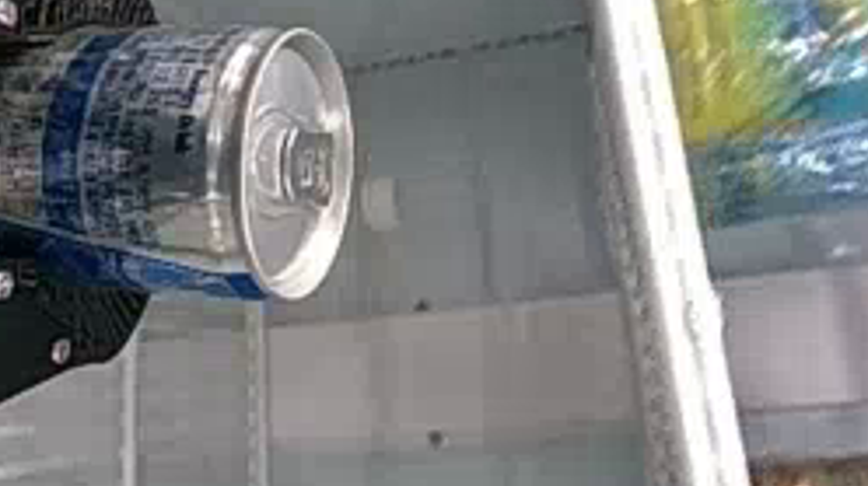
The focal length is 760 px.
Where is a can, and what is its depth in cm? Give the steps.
Pixel: (78, 155)
Edges: (57, 40), (57, 274)
Span in the image = 274 - 40 = 234 px
Actual span ~ 4.2 cm
Distance from the camera = focal length * actual span / span in the image = 760 * 4.2 / 234 = 13.6 cm
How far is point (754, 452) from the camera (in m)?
0.479
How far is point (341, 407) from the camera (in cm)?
55.4
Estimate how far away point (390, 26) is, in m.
0.535
